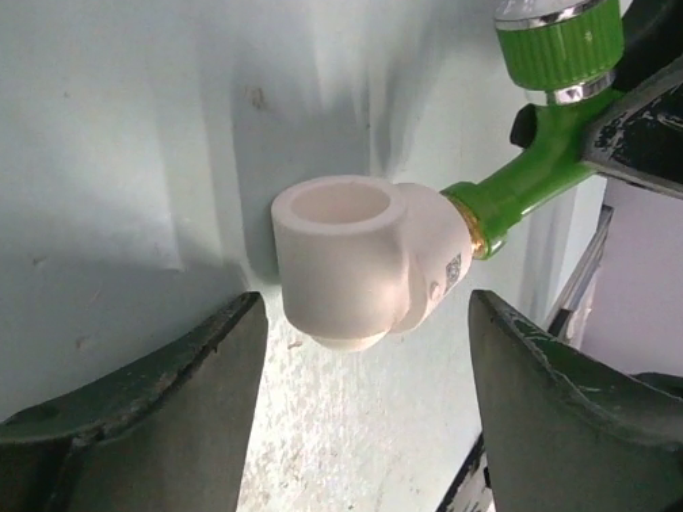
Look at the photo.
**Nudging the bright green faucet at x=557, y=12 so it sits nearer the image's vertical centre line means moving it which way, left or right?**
Left

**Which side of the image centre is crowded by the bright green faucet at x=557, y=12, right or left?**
Right

